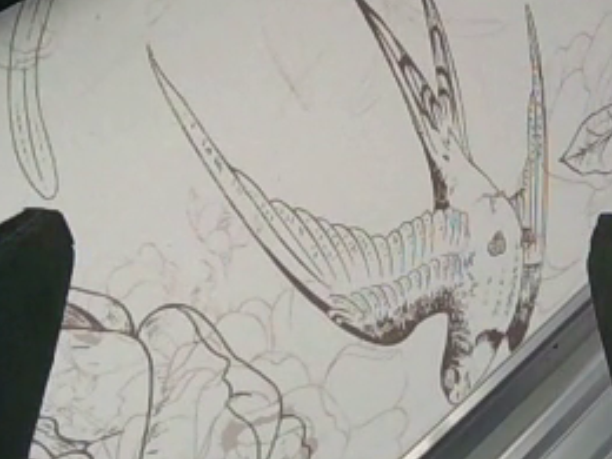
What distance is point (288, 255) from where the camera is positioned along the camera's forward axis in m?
0.250

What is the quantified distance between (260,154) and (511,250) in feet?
0.364

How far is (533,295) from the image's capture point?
319 mm

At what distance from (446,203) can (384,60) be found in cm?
5.3

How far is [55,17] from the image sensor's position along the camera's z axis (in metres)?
0.194

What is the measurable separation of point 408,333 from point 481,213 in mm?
44

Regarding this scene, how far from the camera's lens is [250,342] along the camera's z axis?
0.250 metres

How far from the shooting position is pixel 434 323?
293mm

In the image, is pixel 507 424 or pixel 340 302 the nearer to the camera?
pixel 340 302

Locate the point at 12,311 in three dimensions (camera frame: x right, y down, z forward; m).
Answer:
(-0.040, 0.011, 0.128)

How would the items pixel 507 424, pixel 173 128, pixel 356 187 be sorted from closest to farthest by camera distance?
pixel 173 128, pixel 356 187, pixel 507 424

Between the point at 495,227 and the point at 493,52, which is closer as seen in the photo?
the point at 493,52

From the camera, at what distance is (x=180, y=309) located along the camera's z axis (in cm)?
23.4

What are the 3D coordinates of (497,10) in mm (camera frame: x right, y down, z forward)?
(58, -66, 273)

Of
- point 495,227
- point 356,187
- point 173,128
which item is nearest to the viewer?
point 173,128

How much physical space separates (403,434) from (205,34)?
5.80 inches

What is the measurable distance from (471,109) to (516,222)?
0.155 feet

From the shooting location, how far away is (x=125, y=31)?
204mm

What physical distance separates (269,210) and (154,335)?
0.042 meters

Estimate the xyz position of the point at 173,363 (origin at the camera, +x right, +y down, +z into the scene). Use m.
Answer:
(-0.033, 0.033, 0.237)

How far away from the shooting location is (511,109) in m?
0.288

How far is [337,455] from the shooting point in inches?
11.11
